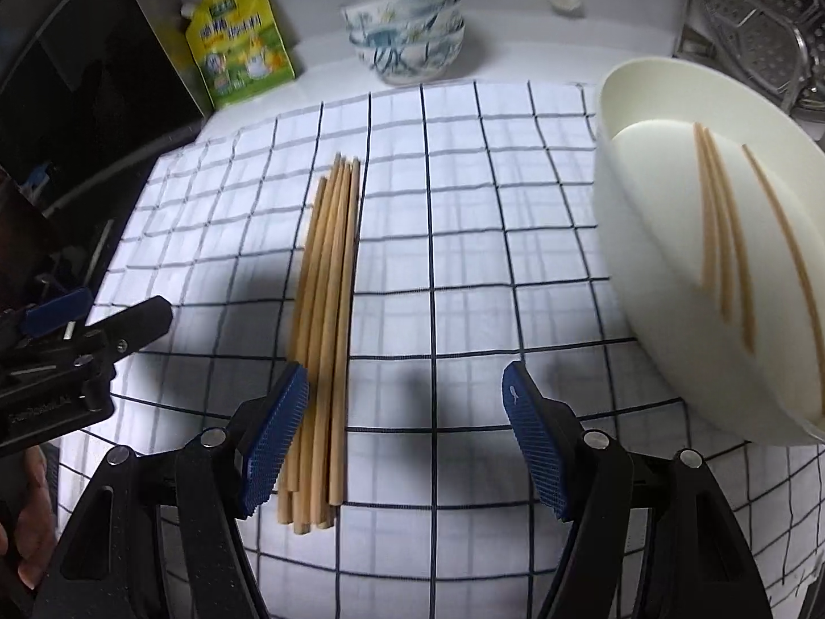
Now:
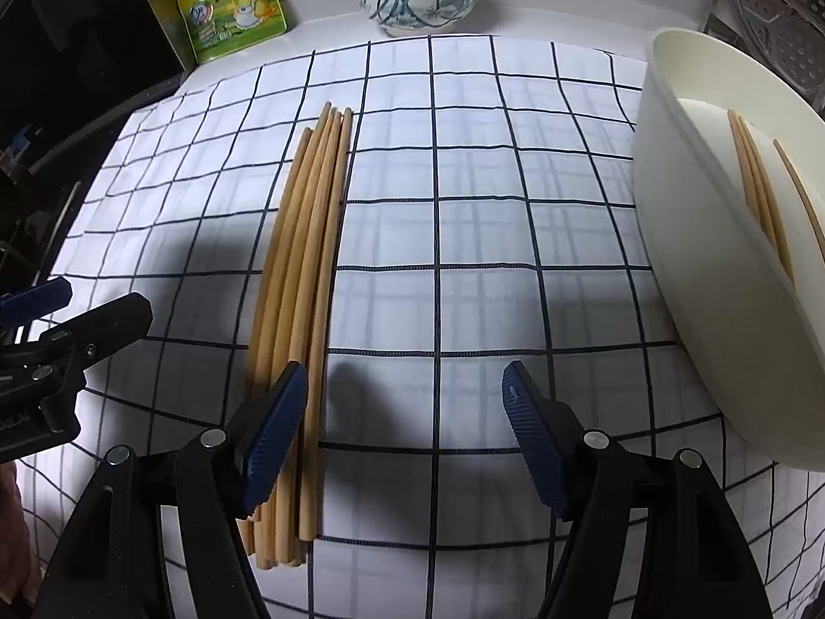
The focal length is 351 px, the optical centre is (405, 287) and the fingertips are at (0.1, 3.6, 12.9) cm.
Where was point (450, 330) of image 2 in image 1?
[443, 337]
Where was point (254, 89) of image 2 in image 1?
[272, 139]
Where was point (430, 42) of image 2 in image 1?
[422, 91]
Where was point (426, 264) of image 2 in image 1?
[423, 288]
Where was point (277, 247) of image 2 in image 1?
[306, 279]
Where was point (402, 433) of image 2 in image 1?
[409, 418]
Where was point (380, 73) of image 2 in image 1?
[380, 123]
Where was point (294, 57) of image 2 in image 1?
[305, 108]
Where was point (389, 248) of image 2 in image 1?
[394, 277]
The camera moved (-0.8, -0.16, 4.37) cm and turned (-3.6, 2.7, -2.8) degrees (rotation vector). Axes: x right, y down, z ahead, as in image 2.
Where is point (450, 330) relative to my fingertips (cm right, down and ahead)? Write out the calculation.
In image 1: (443, 337)
Lens distortion: small
Without the rotation = (443, 337) rotated by (3.6, -2.7, 2.8) degrees = (424, 316)
Disparity in x = 424 - 450 = -26 px
Pixels from centre = 424 - 405 = 19 px
Depth = (focal length * move right - pixels from centre * move ahead) / disparity = (351 * (-0.8) - 19 * 4.37) / (-26) = (-280.8 - 83.03) / (-26) = -363.83 / (-26) = 14.0 cm
Right of the camera = (x - centre x) * depth / focal length = (450 - 405) * 14.0 / 351 = 1.8 cm
Down from the camera = (y - centre y) * depth / focal length = (330 - 287) * 14.0 / 351 = 1.7 cm
From the fingertips = (right, down, depth) - fingertips = (1.8, 1.7, 14.0) - (0.1, 3.6, 12.9) = (1.7, -1.9, 1.1) cm
Between the fingers? no
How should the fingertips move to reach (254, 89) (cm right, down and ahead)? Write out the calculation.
In image 1: (272, 139)
Lens distortion: too large to triangulate
Estimated depth ≈ 23.1 cm
Right of the camera ≈ -12.2 cm
Down from the camera ≈ -16.0 cm
From the fingertips = (right, down, depth) - fingertips = (-12.2, -16.0, 23.1) - (0.1, 3.6, 12.9) = (-12.3, -19.6, 10.2) cm
Between the fingers? no
